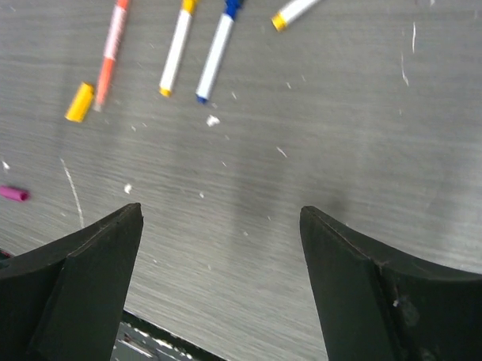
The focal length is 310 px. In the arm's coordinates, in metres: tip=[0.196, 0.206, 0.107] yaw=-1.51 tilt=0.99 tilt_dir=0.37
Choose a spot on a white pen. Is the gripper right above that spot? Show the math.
White pen: at (293, 10)
Going straight down, the gripper lands at: (275, 203)
Offset right in the image ≈ 0.020 m
Offset up in the image ≈ 0.141 m
Image right, in the arm's axes = (cos(yaw), sin(yaw)) = (cos(-1.51), sin(-1.51)) = (0.061, -0.998)
Image up, in the arm's axes = (-sin(yaw), cos(yaw)) = (0.998, 0.061)
Move = offset right × image right + offset up × image up = 0.020 × (0.061, -0.998) + 0.141 × (0.998, 0.061) = (0.142, -0.011) m
Target = tip + move = (0.196, 0.206) + (0.142, -0.011) = (0.338, 0.195) m
Length of the move = √(0.142² + (-0.011)²) = 0.142 m
Lined up (within 0.02 m)? 0.142 ≥ 0.02, so no
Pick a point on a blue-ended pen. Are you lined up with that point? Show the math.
Blue-ended pen: at (234, 0)
Going straight down, the gripper lands at: (275, 203)
Offset right in the image ≈ -0.025 m
Offset up in the image ≈ 0.158 m
Image right, in the arm's axes = (cos(yaw), sin(yaw)) = (cos(-1.51), sin(-1.51)) = (0.061, -0.998)
Image up, in the arm's axes = (-sin(yaw), cos(yaw)) = (0.998, 0.061)
Move = offset right × image right + offset up × image up = -0.025 × (0.061, -0.998) + 0.158 × (0.998, 0.061) = (0.156, 0.035) m
Target = tip + move = (0.196, 0.206) + (0.156, 0.035) = (0.352, 0.241) m
Length of the move = √(0.156² + 0.035²) = 0.160 m
Lined up (within 0.02 m)? 0.160 ≥ 0.02, so no
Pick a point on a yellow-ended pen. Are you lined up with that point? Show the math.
Yellow-ended pen: at (169, 70)
Going straight down, the gripper lands at: (275, 203)
Offset right in the image ≈ -0.089 m
Offset up in the image ≈ 0.115 m
Image right, in the arm's axes = (cos(yaw), sin(yaw)) = (cos(-1.51), sin(-1.51)) = (0.061, -0.998)
Image up, in the arm's axes = (-sin(yaw), cos(yaw)) = (0.998, 0.061)
Move = offset right × image right + offset up × image up = -0.089 × (0.061, -0.998) + 0.115 × (0.998, 0.061) = (0.109, 0.096) m
Target = tip + move = (0.196, 0.206) + (0.109, 0.096) = (0.305, 0.302) m
Length of the move = √(0.109² + 0.096²) = 0.145 m
Lined up (within 0.02 m)? 0.145 ≥ 0.02, so no
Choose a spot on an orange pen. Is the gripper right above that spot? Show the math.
Orange pen: at (108, 56)
Going straight down, the gripper lands at: (275, 203)
Offset right in the image ≈ -0.159 m
Offset up in the image ≈ 0.139 m
Image right, in the arm's axes = (cos(yaw), sin(yaw)) = (cos(-1.51), sin(-1.51)) = (0.061, -0.998)
Image up, in the arm's axes = (-sin(yaw), cos(yaw)) = (0.998, 0.061)
Move = offset right × image right + offset up × image up = -0.159 × (0.061, -0.998) + 0.139 × (0.998, 0.061) = (0.129, 0.167) m
Target = tip + move = (0.196, 0.206) + (0.129, 0.167) = (0.325, 0.373) m
Length of the move = √(0.129² + 0.167²) = 0.211 m
Lined up (within 0.02 m)? 0.211 ≥ 0.02, so no
